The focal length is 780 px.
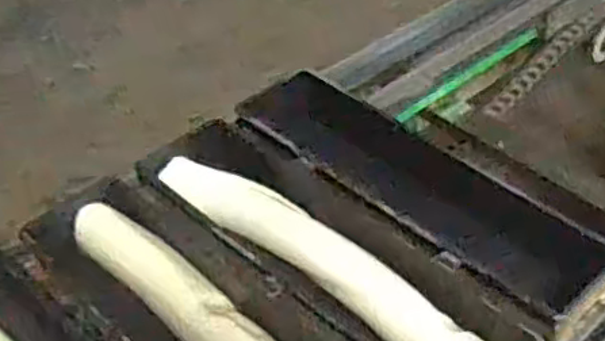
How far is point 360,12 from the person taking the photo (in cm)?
277.9

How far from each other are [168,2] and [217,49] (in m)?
0.21

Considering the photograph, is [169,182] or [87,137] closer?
[169,182]

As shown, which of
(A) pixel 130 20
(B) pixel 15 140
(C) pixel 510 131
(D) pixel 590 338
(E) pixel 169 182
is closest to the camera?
(D) pixel 590 338

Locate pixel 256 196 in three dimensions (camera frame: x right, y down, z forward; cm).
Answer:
(-3.8, 2.3, 69.2)

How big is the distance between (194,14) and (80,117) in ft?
1.86

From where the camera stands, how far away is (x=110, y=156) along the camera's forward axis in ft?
7.60

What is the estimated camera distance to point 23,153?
2264 mm

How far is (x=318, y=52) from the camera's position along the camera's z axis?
2.78 m

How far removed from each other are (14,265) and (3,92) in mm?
1652

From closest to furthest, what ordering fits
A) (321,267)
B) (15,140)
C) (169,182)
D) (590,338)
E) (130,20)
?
(590,338)
(321,267)
(169,182)
(15,140)
(130,20)

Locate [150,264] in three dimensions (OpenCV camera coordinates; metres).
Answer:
(-0.121, 0.077, 0.661)

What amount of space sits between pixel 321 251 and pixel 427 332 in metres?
0.12

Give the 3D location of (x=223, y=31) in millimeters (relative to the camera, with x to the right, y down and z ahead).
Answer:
(-249, -456, 2733)

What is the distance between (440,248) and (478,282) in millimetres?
45

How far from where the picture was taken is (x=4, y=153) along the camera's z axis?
2.27 m

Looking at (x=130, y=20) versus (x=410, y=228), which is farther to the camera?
(x=130, y=20)

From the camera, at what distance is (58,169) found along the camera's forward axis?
2277mm

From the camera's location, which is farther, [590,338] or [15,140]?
[15,140]

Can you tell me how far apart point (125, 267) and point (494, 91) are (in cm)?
59.3

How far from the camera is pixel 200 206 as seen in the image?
0.69 meters

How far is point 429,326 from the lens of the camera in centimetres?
58.8

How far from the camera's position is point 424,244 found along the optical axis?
635 mm
